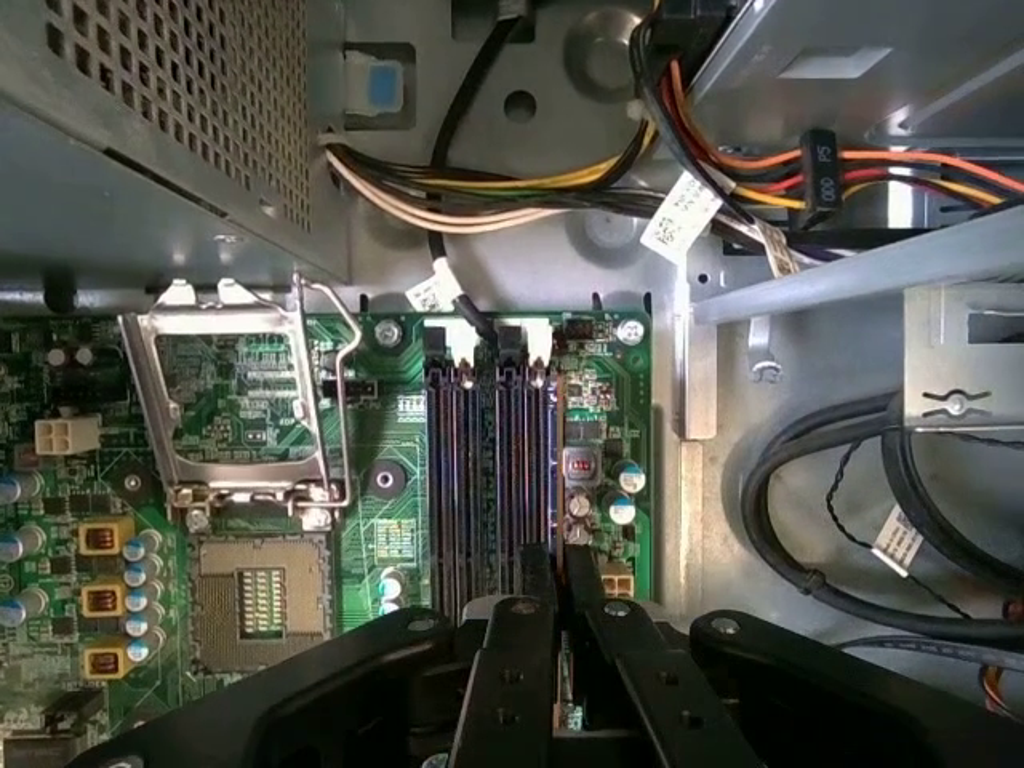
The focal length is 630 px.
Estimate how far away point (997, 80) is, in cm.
14.1
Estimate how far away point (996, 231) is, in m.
0.074
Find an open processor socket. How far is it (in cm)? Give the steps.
Pixel: (248, 594)
Endpoints: (193, 606), (331, 601)
Size in the image = sqrt((331 - 193)**2 + (606 - 601)**2) = 138 px
True size ~ 4.1 cm
Distance = focal length * true size / size in the image = 630 * 4.1 / 138 = 18.7 cm
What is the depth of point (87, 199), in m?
0.089
